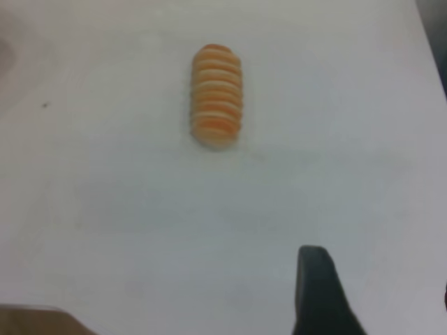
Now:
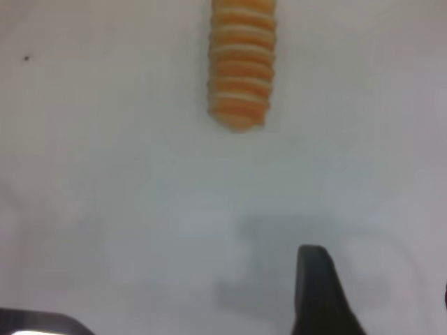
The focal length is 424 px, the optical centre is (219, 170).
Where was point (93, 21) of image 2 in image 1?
[99, 81]
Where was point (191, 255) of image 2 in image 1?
[179, 249]
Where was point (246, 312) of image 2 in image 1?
[232, 297]
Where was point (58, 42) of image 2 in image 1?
[71, 94]
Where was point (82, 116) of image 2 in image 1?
[86, 143]
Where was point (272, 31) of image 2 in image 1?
[238, 76]
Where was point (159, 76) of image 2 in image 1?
[151, 114]
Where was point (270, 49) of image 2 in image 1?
[238, 87]
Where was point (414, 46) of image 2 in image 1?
[350, 90]
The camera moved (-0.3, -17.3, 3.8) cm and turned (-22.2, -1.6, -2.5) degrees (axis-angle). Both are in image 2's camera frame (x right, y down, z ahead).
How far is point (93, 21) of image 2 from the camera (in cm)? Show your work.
Same point in image 1: (99, 81)
Lens distortion: small
Corrected for the turn = (99, 81) rotated by (22.2, 1.6, 2.5) degrees = (100, -121)
Shift in y = -121 - 21 = -142 px
Pixels from centre = -121 - 170 = -291 px
Depth = (focal length · move down - pixels from centre · move ahead) / shift = (424 · (-17.3) - (-291) · 3.8) / (-142) = (-7335.2 - (-1105.8)) / (-142) = -6229.4 / (-142) = 43.9 cm
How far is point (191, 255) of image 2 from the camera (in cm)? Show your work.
Same point in image 1: (179, 249)
Lens distortion: small
Corrected for the turn = (179, 249) rotated by (22.2, 1.6, 2.5) degrees = (191, 81)
Shift in y = 81 - 255 = -174 px
Pixels from centre = 81 - 170 = -89 px
Depth = (focal length · move down - pixels from centre · move ahead) / shift = (424 · (-17.3) - (-89) · 3.8) / (-174) = (-7335.2 - (-338.2)) / (-174) = -6997 / (-174) = 40.2 cm
